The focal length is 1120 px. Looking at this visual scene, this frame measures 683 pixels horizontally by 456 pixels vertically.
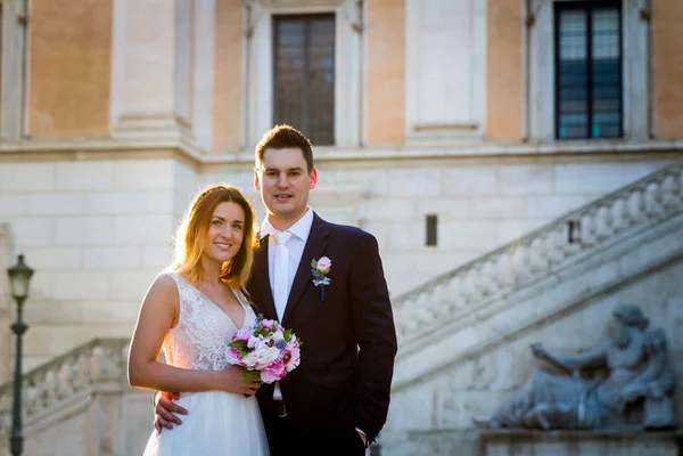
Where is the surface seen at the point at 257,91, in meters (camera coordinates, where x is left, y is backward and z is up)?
(1.54, -20.64, 2.51)

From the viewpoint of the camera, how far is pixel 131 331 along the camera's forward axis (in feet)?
62.8

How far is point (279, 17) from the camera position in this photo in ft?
68.6

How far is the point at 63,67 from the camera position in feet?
65.3

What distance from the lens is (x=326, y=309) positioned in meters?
5.43

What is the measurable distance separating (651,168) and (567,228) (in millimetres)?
2976

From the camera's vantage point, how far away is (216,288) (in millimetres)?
5637

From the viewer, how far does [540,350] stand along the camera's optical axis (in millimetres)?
15742

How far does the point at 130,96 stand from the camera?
19.3 metres

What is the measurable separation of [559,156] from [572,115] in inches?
46.5

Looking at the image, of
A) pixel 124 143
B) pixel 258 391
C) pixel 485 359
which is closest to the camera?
pixel 258 391

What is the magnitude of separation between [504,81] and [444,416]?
22.2 feet

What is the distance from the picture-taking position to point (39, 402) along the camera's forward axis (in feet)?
55.6

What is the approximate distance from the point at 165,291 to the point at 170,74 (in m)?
14.2

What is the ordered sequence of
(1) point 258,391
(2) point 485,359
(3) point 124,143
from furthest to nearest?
(3) point 124,143 > (2) point 485,359 > (1) point 258,391

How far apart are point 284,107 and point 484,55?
382 centimetres

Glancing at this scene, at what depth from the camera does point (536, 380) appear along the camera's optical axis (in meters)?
15.3

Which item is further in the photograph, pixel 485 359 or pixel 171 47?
pixel 171 47

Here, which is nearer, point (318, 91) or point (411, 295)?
point (411, 295)

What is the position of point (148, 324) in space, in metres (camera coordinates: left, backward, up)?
(0.91, -5.30, -0.46)

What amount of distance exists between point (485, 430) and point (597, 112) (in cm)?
727

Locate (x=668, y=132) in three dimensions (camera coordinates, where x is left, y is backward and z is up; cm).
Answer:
(-561, -1917, 163)
